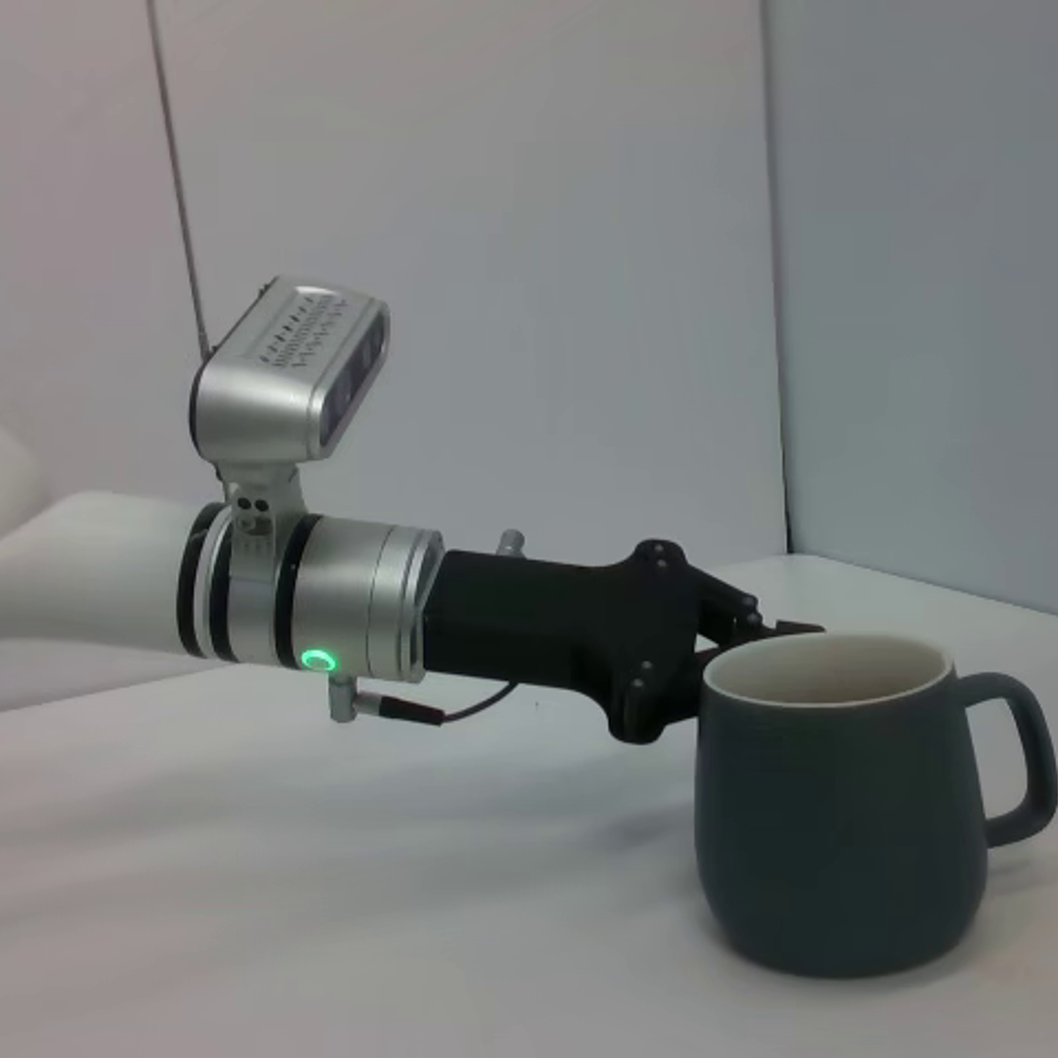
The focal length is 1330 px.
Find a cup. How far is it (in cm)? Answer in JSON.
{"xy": [849, 827], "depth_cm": 39.8}
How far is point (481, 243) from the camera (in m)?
0.856
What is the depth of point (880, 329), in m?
0.867
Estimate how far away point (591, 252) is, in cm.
89.2
